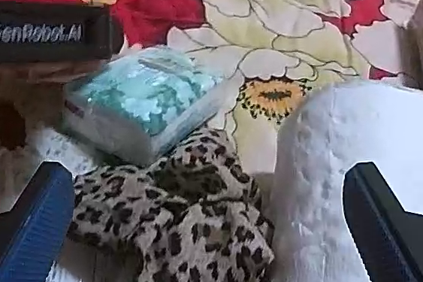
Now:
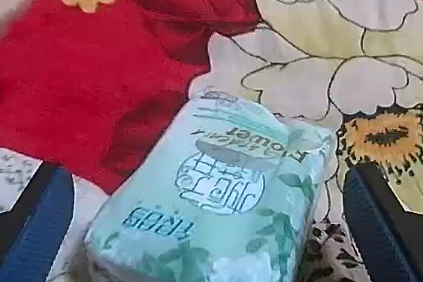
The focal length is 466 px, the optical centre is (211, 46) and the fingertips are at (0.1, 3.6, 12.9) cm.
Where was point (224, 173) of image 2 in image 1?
[147, 70]
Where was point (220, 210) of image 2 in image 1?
[138, 81]
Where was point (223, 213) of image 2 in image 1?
[139, 82]
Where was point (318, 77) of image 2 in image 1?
[234, 55]
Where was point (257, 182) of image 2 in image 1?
[164, 76]
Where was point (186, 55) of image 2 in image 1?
[153, 38]
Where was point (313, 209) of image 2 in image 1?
[201, 106]
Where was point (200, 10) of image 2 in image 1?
[168, 13]
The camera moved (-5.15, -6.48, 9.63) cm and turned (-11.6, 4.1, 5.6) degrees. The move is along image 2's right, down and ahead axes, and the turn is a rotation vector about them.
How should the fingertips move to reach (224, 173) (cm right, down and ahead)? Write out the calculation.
Same point in image 1: (147, 70)
Lens distortion: small
Without the rotation = (147, 70) rotated by (11.6, -4.1, -5.6) degrees = (110, -17)
Shift in y = -17 − 173 = -190 px
Pixels from centre = -17 − 46 = -63 px
Depth = (focal length × move down − pixels from centre × move ahead) ÷ shift = (466 × (-6.48) − (-63) × 9.63) ÷ (-190) = (-3019.68 − (-606.69)) ÷ (-190) = -2412.99 ÷ (-190) = 12.7 cm
Right of the camera = (x − centre x) × depth ÷ focal length = (224 − 211) × 12.7 ÷ 466 = 0.4 cm
Down from the camera = (y − centre y) × depth ÷ focal length = (173 − 46) × 12.7 ÷ 466 = 3.5 cm
Offset = (right, down, depth) − fingertips = (0.4, 3.5, 12.7) − (0.1, 3.6, 12.9) = (0.3, -0.1, -0.2) cm
Is that point where the fingertips would close? yes
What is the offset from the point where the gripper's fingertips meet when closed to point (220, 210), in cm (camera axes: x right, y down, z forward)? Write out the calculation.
Same point in image 1: (138, 81)
Lens distortion: small
Without the rotation = (138, 81) rotated by (11.6, -4.1, -5.6) degrees = (102, -5)
Shift in y = -5 − 210 = -215 px
Pixels from centre = -5 − 46 = -51 px
Depth = (focal length × move down − pixels from centre × move ahead) ÷ shift = (466 × (-6.48) − (-51) × 9.63) ÷ (-215) = (-3019.68 − (-491.13)) ÷ (-215) = -2528.55 ÷ (-215) = 11.8 cm
Right of the camera = (x − centre x) × depth ÷ focal length = (220 − 211) × 11.8 ÷ 466 = 0.2 cm
Down from the camera = (y − centre y) × depth ÷ focal length = (210 − 46) × 11.8 ÷ 466 = 4.2 cm
Offset = (right, down, depth) − fingertips = (0.2, 4.2, 11.8) − (0.1, 3.6, 12.9) = (0.1, 0.6, -1.1) cm
Is that point where the fingertips would close? yes
